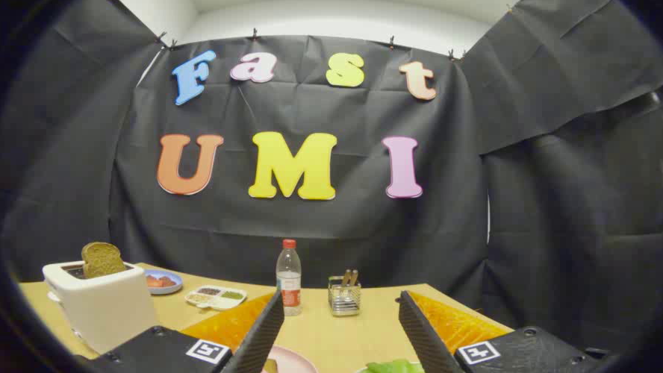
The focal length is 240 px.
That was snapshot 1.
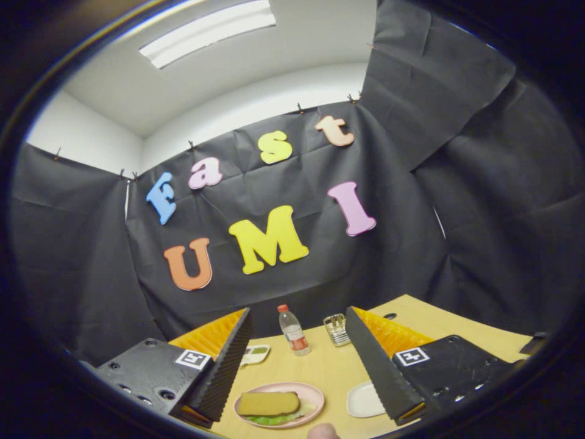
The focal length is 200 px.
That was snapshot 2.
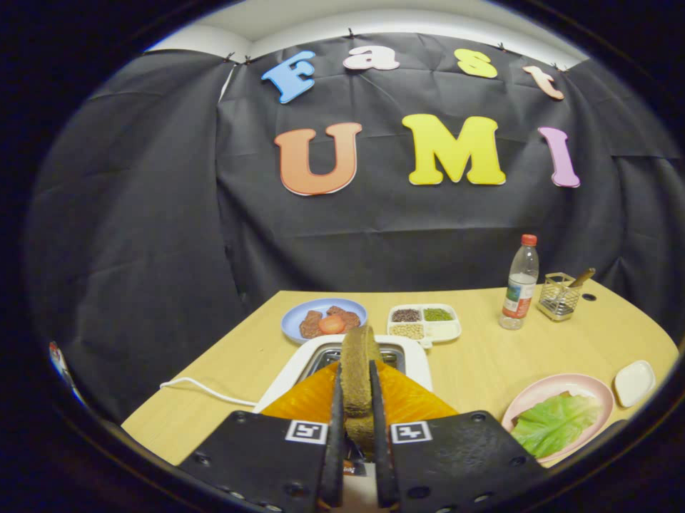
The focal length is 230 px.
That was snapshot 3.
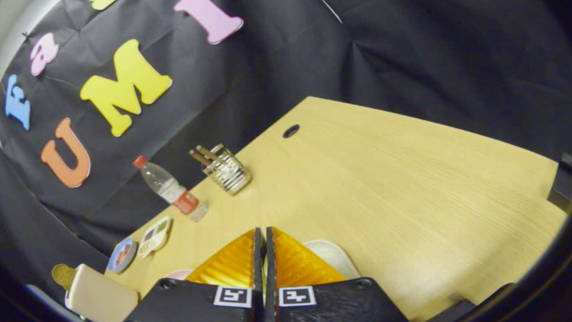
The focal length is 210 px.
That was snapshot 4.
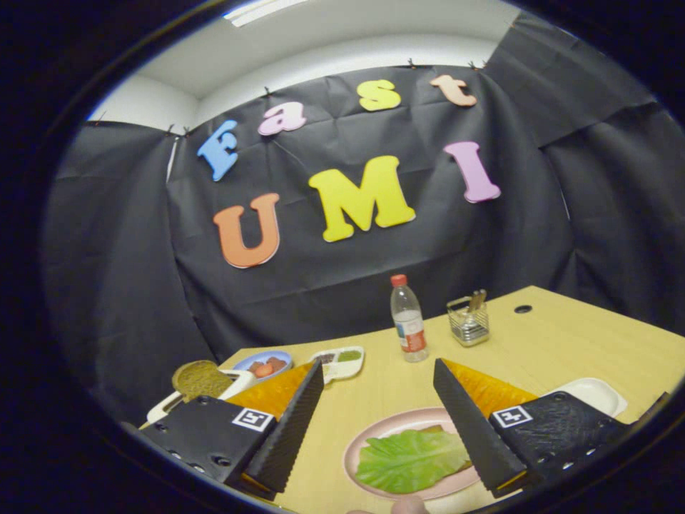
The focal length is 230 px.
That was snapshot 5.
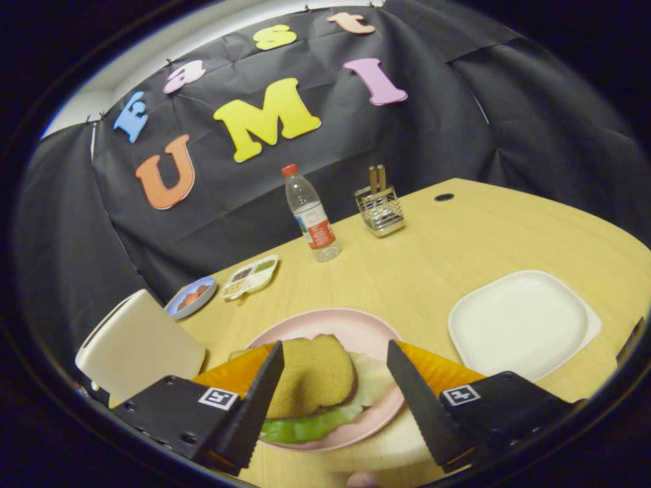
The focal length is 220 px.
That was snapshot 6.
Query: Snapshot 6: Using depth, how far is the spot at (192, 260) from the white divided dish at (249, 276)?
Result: 46.5 cm
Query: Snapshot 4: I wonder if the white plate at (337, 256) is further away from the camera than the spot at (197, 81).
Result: Nope
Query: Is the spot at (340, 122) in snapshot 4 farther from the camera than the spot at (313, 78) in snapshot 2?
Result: Nope
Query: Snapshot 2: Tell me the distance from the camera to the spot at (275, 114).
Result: 118.1 cm
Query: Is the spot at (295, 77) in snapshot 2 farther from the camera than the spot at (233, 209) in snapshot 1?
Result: Yep
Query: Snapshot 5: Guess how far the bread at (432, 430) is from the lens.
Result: 21.0 cm
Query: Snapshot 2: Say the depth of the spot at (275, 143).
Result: 111.3 cm
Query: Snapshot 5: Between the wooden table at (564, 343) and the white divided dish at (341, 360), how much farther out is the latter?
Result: 27.0 cm
